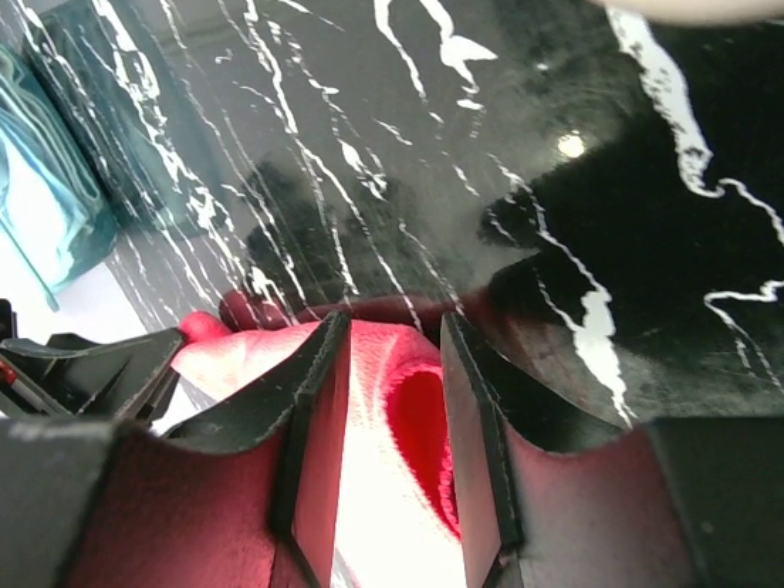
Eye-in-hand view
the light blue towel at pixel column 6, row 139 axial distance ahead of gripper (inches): 10.4
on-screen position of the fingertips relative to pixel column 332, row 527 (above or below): above
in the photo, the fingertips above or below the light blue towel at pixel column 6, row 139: below
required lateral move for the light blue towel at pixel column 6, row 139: left
